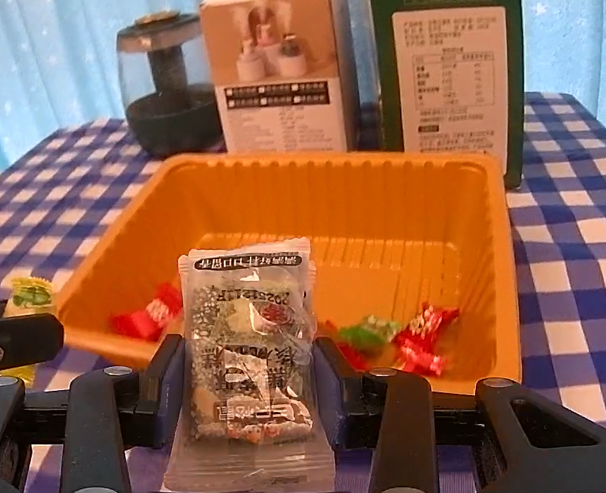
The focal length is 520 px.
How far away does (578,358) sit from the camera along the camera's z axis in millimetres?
302

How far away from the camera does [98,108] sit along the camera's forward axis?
41.24 inches

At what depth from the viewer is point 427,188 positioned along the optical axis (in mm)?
390

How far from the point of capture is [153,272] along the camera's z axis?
39.4cm

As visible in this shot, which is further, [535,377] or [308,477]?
[535,377]

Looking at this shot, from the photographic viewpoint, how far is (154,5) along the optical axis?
829 millimetres

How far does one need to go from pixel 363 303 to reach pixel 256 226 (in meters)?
0.12

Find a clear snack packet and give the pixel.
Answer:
(248,356)

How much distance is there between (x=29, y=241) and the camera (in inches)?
19.51

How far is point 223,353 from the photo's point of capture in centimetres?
13.8

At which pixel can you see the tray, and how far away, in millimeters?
[497, 229], 311 millimeters

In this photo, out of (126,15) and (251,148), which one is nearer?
(251,148)

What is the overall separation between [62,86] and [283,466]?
110.7 cm

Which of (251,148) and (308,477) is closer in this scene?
(308,477)

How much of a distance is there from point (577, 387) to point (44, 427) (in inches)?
11.82

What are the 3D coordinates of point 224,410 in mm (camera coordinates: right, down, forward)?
(-20, 42, 131)

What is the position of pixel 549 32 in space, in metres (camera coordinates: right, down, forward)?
(0.341, -0.282, 0.618)

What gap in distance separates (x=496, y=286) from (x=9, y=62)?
123.0cm

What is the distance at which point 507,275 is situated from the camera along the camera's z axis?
0.28 meters
